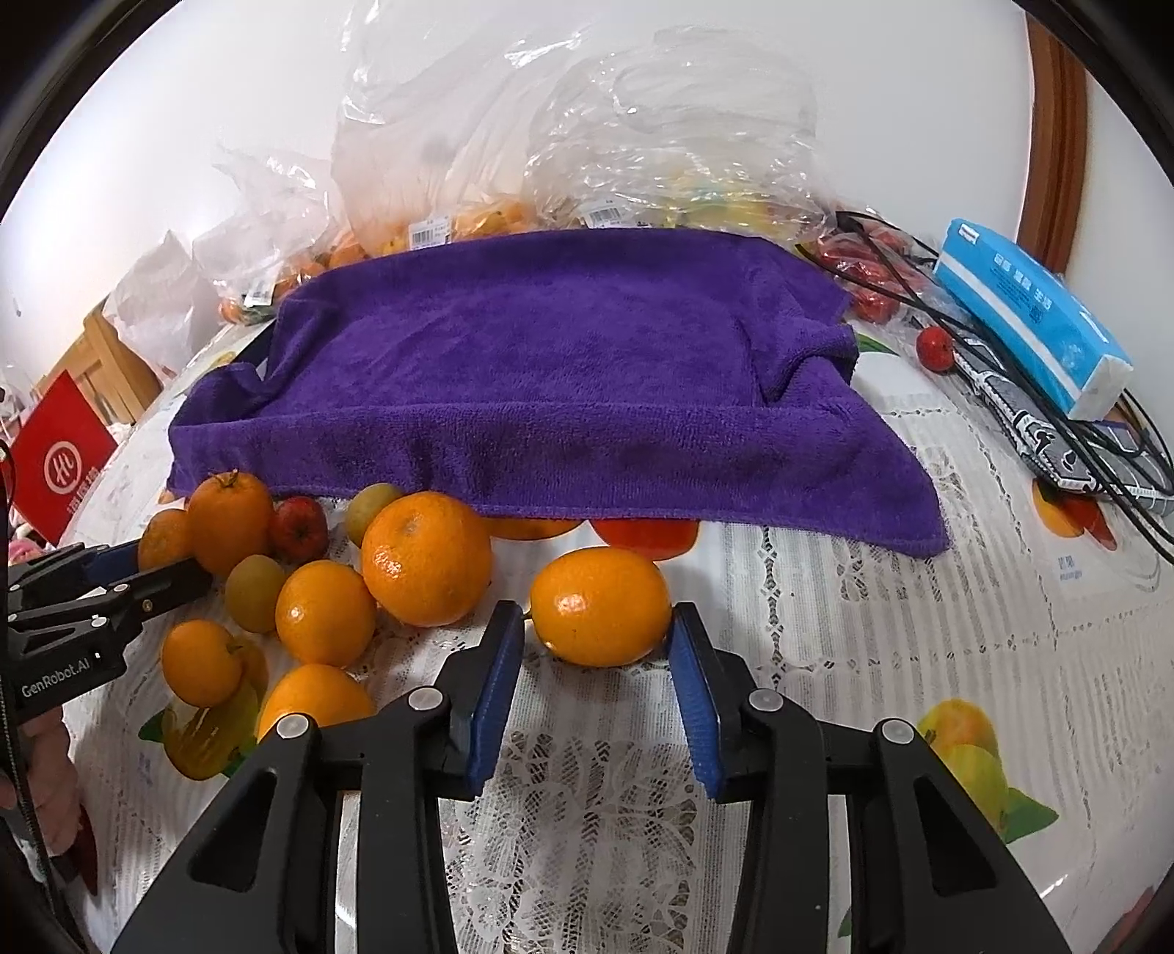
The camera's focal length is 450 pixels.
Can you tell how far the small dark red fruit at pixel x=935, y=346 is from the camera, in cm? 19.8 centimetres.
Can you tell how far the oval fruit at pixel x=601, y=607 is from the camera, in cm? 10.7 centimetres.
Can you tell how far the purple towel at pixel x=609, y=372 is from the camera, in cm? 20.4 centimetres.
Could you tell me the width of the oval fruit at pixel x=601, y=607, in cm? 3.6 centimetres.
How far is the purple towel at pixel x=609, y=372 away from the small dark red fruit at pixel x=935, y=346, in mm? 194 millimetres.
